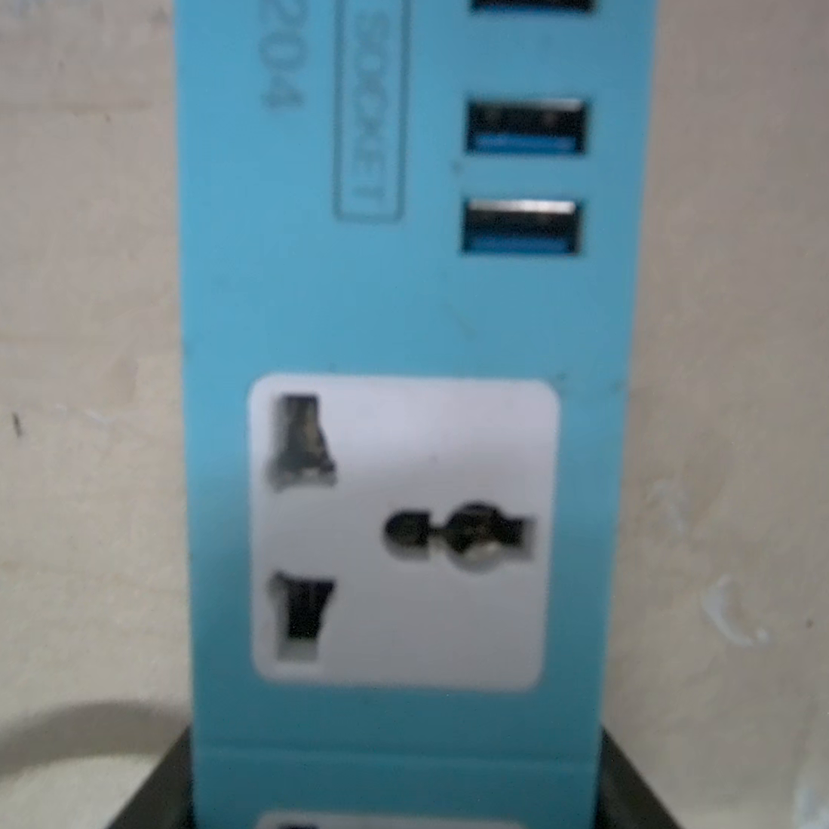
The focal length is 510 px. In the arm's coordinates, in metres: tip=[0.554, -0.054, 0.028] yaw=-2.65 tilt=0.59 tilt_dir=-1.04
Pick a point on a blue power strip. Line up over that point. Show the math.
Blue power strip: at (412, 117)
Spot straight below the gripper: (400, 694)
Offset right in the picture ≈ 0.003 m
Offset up in the picture ≈ 0.077 m
Picture right, in the arm's axes = (cos(yaw), sin(yaw)) = (cos(-2.65), sin(-2.65)) = (-0.882, -0.472)
Picture up, in the arm's axes = (-sin(yaw), cos(yaw)) = (0.472, -0.882)
Move = offset right · picture right + offset up · picture up = 0.003 · (-0.882, -0.472) + 0.077 · (0.472, -0.882) = (0.034, -0.069) m
Target = tip + move = (0.554, -0.054) + (0.034, -0.069) = (0.588, -0.123) m
Length of the move = √(0.034² + (-0.069)²) = 0.077 m
Already lined up (within 0.02 m)? 0.077 ≥ 0.02, so no
